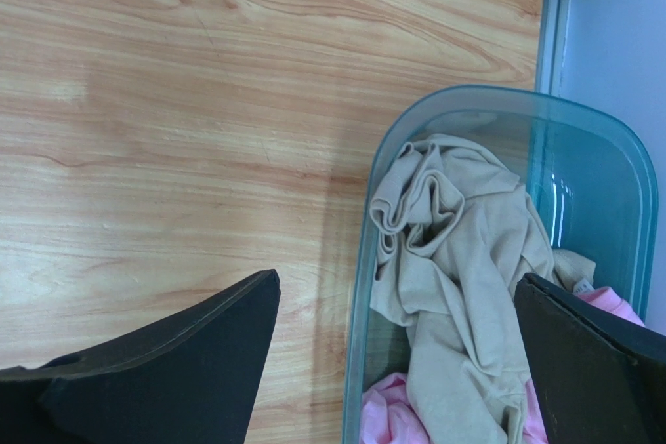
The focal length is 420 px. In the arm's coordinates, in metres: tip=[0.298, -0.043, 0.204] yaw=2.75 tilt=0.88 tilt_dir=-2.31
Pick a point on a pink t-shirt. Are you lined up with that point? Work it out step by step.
Pink t-shirt: pixel (396, 426)
Spot straight below the gripper: (304, 236)
Offset right in the image ~ 0.051 m
Offset up in the image ~ -0.132 m
Image right, in the arm's axes = (cos(yaw), sin(yaw)) = (cos(2.75), sin(2.75)) = (-0.924, 0.382)
Image up, in the arm's axes = (-sin(yaw), cos(yaw)) = (-0.382, -0.924)
Move = offset right * image right + offset up * image up = 0.051 * (-0.924, 0.382) + (-0.132) * (-0.382, -0.924) = (0.003, 0.141) m
New position = tip + move = (0.298, -0.043) + (0.003, 0.141) = (0.301, 0.098) m
Length of the move = sqrt(0.003**2 + 0.141**2) = 0.141 m
Lined up (within 0.02 m)? 0.141 >= 0.02, so no
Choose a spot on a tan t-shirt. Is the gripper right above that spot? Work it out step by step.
Tan t-shirt: pixel (455, 249)
Spot straight below the gripper: (304, 236)
Offset right in the image ~ 0.098 m
Offset up in the image ~ -0.008 m
Image right, in the arm's axes = (cos(yaw), sin(yaw)) = (cos(2.75), sin(2.75)) = (-0.924, 0.382)
Image up, in the arm's axes = (-sin(yaw), cos(yaw)) = (-0.382, -0.924)
Move = offset right * image right + offset up * image up = 0.098 * (-0.924, 0.382) + (-0.008) * (-0.382, -0.924) = (-0.087, 0.045) m
New position = tip + move = (0.298, -0.043) + (-0.087, 0.045) = (0.211, 0.002) m
Length of the move = sqrt((-0.087)**2 + 0.045**2) = 0.098 m
Lined up (within 0.02 m)? 0.098 >= 0.02, so no
